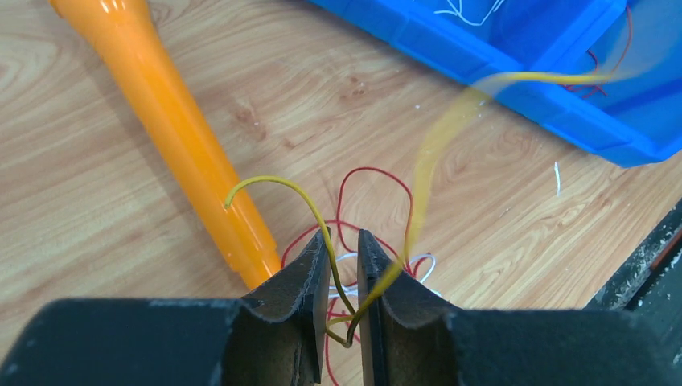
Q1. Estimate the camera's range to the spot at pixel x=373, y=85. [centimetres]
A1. 28.4 cm.

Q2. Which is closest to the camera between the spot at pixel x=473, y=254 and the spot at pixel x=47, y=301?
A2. The spot at pixel x=47, y=301.

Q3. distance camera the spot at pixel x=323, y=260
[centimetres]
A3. 12.5 cm.

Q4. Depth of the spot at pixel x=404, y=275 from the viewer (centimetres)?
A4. 9.6 cm.

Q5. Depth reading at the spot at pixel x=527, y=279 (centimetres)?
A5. 30.3 cm.

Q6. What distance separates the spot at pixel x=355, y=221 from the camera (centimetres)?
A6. 25.9 cm.

